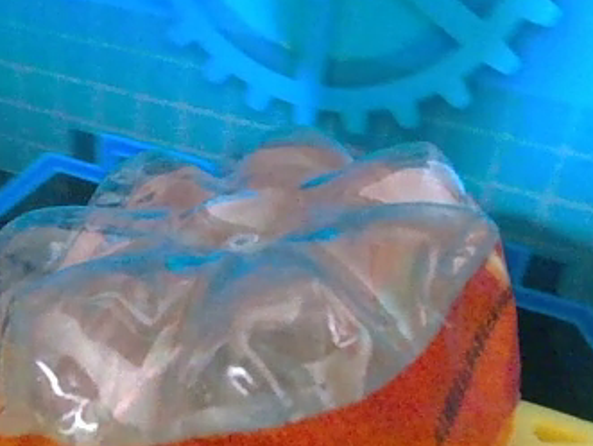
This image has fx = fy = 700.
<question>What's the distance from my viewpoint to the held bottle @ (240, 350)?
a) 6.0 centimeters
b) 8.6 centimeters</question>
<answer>a</answer>
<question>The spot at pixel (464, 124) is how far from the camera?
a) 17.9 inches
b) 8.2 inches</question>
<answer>a</answer>
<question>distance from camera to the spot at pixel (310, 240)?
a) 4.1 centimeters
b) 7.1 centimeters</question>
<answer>b</answer>
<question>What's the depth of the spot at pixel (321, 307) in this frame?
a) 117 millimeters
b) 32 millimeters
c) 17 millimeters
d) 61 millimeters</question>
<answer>d</answer>
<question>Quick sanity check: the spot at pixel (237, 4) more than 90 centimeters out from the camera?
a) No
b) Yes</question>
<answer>a</answer>
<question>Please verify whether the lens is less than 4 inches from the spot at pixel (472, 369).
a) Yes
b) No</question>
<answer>a</answer>
